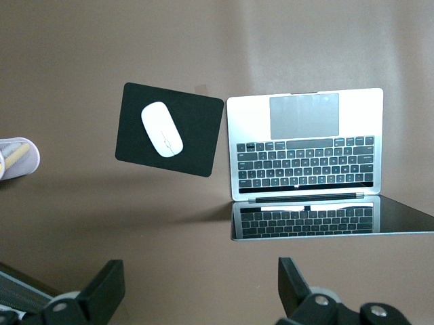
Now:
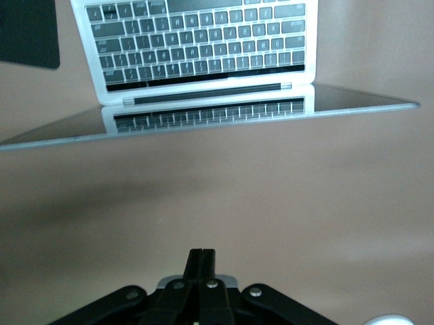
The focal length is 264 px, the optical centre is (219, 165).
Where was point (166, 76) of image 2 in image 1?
[279, 185]
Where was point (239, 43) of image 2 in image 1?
[329, 167]
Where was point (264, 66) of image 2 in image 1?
[345, 181]
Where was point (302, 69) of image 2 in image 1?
[371, 185]
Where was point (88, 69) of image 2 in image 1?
[229, 178]
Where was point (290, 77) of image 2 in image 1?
[363, 189]
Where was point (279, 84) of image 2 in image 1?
[354, 194]
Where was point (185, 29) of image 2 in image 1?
[295, 158]
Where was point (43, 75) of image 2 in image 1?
[200, 180]
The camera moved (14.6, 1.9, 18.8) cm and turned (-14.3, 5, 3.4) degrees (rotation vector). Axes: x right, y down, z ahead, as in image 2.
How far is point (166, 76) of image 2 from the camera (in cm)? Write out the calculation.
Match in image 1: (279, 185)
Lens distortion: small
Without the rotation = (279, 185) rotated by (14.3, -5, -3.4) degrees = (255, 116)
Disparity in x = 255 - 166 = 89 px
Pixels from centre = 255 - 219 = 36 px
Depth = (focal length × move right - pixels from centre × move ahead) / disparity = (264 × 14.6 - 36 × 18.8) / 89 = (3854.4 - 676.8) / 89 = 3177.6 / 89 = 35.7 cm
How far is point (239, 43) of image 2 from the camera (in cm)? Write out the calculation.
Match in image 1: (329, 167)
Lens distortion: small
Without the rotation = (329, 167) rotated by (14.3, -5, -3.4) degrees = (304, 95)
Disparity in x = 304 - 239 = 65 px
Pixels from centre = 304 - 219 = 85 px
Depth = (focal length × move right - pixels from centre × move ahead) / disparity = (264 × 14.6 - 85 × 18.8) / 65 = (3854.4 - 1598) / 65 = 2256.4 / 65 = 34.7 cm
